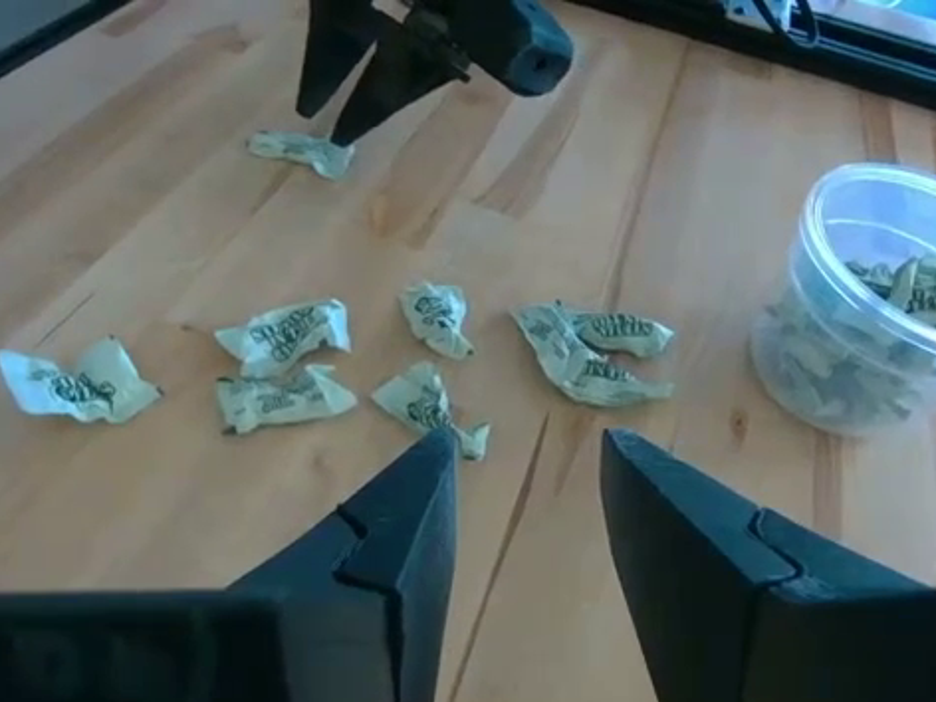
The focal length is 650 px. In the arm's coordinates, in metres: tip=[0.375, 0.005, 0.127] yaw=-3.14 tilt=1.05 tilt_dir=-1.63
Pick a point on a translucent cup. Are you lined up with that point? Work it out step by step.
Translucent cup: at (863, 367)
Where the gripper would land, going straight down: (472, 670)
Gap right in the image ≈ 0.149 m
Gap up in the image ≈ 0.102 m
Image right, in the arm's axes = (cos(yaw), sin(yaw)) = (cos(-3.14), sin(-3.14)) = (-1.000, -0.002)
Image up, in the arm's axes = (-sin(yaw), cos(yaw)) = (0.002, -1.000)
Move = gap right * image right + gap up * image up = 0.149 * (-1.000, -0.002) + 0.102 * (0.002, -1.000) = (-0.149, -0.102) m
New position = tip + move = (0.375, 0.005) + (-0.149, -0.102) = (0.226, -0.097) m
Distance to move = sqrt((-0.149)^2 + (-0.102)^2) = 0.181 m
Lined up (within 0.02 m)? 0.181 >= 0.02, so no
